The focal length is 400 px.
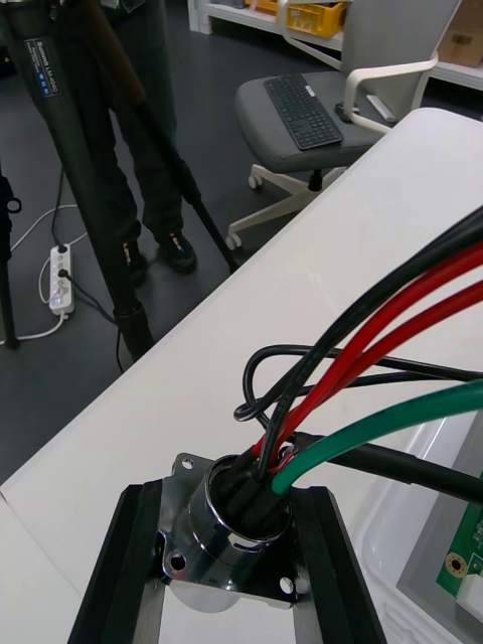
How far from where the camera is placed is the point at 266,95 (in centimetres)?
121.2

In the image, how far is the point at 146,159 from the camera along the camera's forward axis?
1.118 m

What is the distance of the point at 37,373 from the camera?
1.229m

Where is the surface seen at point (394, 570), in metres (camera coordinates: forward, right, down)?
(0.213, 0.085, 0.136)

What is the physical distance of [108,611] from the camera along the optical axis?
0.066m

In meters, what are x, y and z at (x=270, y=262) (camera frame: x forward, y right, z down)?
(0.500, 0.040, -0.074)

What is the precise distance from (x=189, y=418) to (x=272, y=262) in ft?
0.736

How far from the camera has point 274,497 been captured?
0.292ft

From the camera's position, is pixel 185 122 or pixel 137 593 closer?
pixel 137 593

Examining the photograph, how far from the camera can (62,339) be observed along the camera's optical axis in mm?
1301

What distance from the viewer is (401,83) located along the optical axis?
3.579 feet

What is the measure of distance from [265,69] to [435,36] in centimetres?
181.1

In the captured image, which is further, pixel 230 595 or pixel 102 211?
pixel 102 211

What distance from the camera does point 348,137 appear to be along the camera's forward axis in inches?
41.85

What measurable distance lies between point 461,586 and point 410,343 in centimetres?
28.2

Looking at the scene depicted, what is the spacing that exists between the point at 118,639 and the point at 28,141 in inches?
94.23

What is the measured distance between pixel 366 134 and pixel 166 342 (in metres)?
0.937

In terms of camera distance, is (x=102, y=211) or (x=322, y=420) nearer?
(x=322, y=420)

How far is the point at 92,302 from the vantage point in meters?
1.392

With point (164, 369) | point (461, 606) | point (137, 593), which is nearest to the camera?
point (137, 593)

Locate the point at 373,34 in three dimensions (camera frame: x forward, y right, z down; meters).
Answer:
(1.071, 0.372, -0.786)

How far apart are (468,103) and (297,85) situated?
148.1cm

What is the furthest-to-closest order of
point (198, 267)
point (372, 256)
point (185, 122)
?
point (185, 122)
point (198, 267)
point (372, 256)
